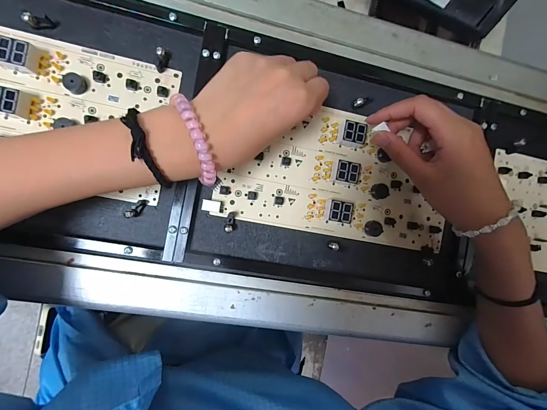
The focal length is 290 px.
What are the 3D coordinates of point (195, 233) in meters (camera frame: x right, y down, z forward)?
(-0.076, 0.028, 0.280)

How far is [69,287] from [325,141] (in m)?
0.278

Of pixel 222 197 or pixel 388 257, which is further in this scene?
pixel 388 257

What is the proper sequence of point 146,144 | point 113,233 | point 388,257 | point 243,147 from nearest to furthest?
1. point 146,144
2. point 243,147
3. point 113,233
4. point 388,257

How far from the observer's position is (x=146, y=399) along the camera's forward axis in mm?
210

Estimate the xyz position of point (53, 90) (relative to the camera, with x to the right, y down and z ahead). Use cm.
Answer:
(-19.8, -10.3, 25.8)

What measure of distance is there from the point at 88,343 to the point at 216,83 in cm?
38.3

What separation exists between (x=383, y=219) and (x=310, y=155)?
0.352ft

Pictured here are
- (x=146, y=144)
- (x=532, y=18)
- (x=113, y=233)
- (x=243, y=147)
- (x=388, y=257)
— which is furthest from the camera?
(x=532, y=18)

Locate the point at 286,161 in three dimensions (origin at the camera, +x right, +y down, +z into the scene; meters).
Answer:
(0.013, -0.045, 0.295)

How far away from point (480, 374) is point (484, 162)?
212 millimetres

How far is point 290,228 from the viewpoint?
0.297m

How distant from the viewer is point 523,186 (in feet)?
1.123

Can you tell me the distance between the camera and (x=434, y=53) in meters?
0.311

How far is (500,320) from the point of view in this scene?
27.1 centimetres

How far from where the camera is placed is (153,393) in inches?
8.67

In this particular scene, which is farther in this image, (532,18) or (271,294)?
(532,18)

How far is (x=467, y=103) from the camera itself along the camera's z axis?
328mm

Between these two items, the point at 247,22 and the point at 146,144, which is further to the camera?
the point at 247,22

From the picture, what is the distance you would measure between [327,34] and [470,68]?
0.169 meters

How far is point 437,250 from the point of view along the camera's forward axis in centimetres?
32.5

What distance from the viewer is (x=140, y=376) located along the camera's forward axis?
9.85 inches

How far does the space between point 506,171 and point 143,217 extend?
403 mm
